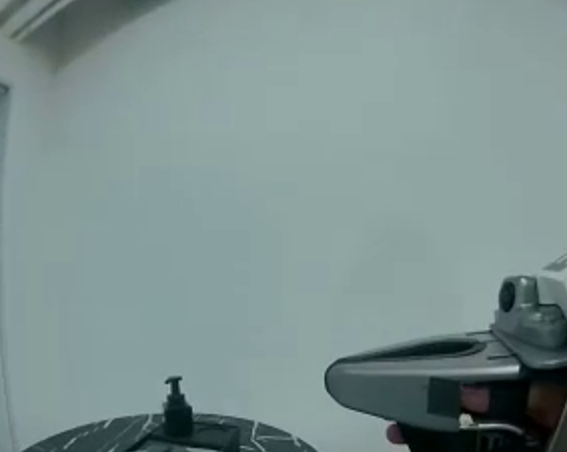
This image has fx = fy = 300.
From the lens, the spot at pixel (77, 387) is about 103.8 cm away.
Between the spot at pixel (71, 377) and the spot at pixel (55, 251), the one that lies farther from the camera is the spot at pixel (55, 251).
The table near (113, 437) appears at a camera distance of 63.2 cm.
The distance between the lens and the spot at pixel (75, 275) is 117.8 cm.
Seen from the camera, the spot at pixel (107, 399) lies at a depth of 100.4 cm.
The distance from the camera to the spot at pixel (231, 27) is 130.0 cm.
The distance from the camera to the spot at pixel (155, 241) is 113.6 cm.
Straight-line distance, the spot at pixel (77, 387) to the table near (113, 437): 63.6 cm.
